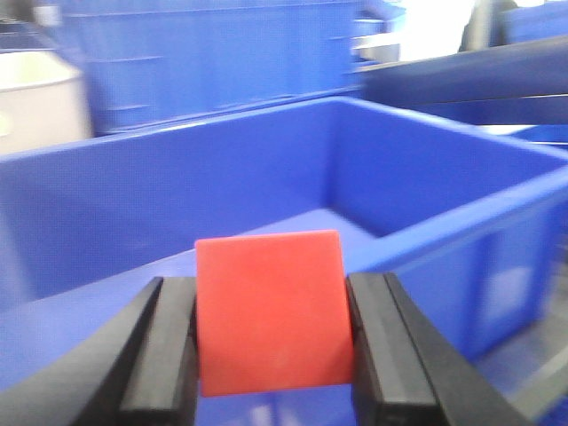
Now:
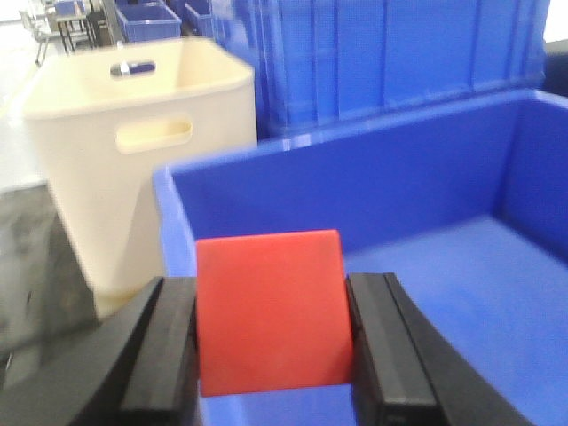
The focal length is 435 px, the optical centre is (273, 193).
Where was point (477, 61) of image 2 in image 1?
[297, 73]
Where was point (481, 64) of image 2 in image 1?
[300, 75]
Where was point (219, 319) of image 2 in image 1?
moved
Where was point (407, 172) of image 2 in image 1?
[237, 167]
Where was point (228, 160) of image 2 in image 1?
[48, 154]
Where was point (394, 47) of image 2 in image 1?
[218, 56]
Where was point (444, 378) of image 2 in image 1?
on the gripper
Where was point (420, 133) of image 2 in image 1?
[244, 131]
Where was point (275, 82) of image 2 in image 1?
[104, 84]
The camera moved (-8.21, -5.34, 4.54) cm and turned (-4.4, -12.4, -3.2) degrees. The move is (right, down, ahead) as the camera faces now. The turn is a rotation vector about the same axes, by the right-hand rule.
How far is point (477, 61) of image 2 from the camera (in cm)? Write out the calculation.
Same point in image 1: (297, 73)
Lens distortion: small
With the camera's turn undone = (297, 73) rotated by (4.4, 12.4, 3.2) degrees = (404, 35)
Parallax in x = 404 - 477 = -73 px
Pixels from centre = 404 - 273 = 131 px
Depth = (focal length * move right - pixels from centre * move ahead) / parallax = (435 * (-8.21) - 131 * 4.54) / (-73) = (-3571.35 - 594.74) / (-73) = -4166.09 / (-73) = 57.1 cm
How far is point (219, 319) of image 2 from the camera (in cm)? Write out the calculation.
Same point in image 1: it moved, so can't triangulate
Depth ~ 9.8 cm
